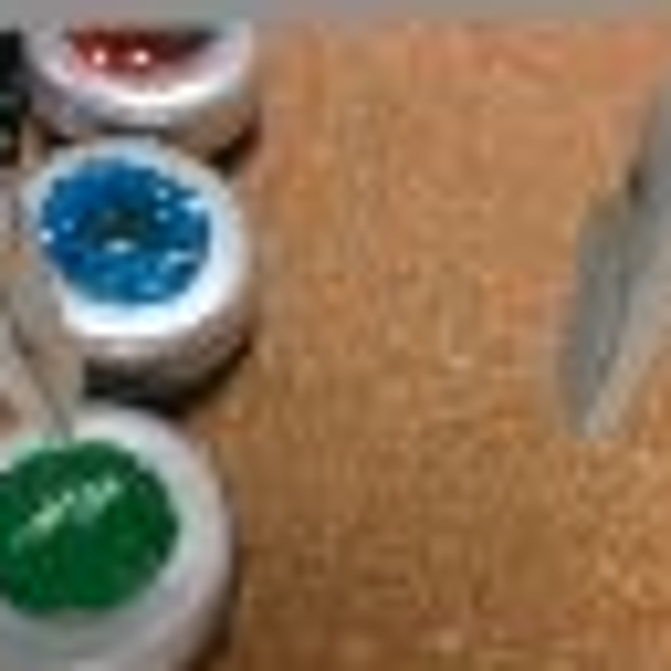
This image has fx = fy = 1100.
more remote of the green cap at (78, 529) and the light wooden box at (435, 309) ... The light wooden box.
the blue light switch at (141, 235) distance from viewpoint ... 277 mm.
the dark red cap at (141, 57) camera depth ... 309 mm.
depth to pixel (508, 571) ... 282 mm.
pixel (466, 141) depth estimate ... 359 mm.
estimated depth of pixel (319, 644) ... 268 mm.
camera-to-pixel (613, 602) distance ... 280 mm.
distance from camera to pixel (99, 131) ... 314 mm.
